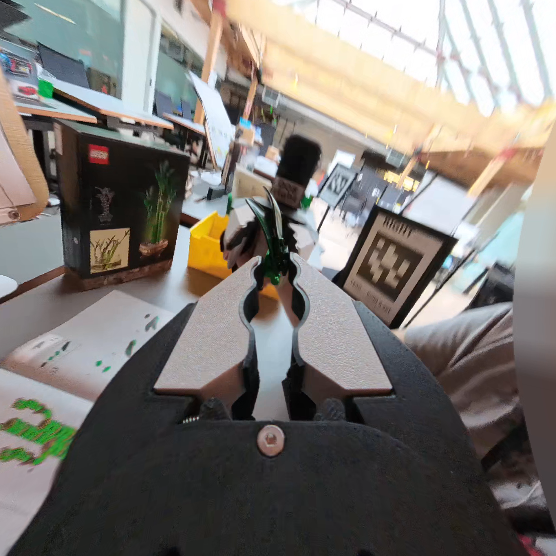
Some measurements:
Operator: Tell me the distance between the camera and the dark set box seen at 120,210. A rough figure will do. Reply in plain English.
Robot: The distance from the camera to the dark set box seen at 120,210 is 0.4 m.
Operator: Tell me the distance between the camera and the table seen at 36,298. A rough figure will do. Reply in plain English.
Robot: The distance from the camera to the table seen at 36,298 is 0.4 m.
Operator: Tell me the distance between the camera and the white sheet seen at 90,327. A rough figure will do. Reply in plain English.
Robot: The distance from the camera to the white sheet seen at 90,327 is 0.4 m.
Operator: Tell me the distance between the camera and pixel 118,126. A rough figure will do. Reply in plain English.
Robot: The distance from the camera to pixel 118,126 is 2.1 m.
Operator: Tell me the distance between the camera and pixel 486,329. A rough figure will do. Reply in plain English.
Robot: The distance from the camera to pixel 486,329 is 0.3 m.
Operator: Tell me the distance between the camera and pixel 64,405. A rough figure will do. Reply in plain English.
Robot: The distance from the camera to pixel 64,405 is 0.3 m.
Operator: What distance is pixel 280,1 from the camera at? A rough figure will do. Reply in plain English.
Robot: From where the picture was taken, pixel 280,1 is about 4.7 m away.
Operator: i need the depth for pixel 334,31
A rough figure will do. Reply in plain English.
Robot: The camera sees pixel 334,31 at a depth of 4.8 m.
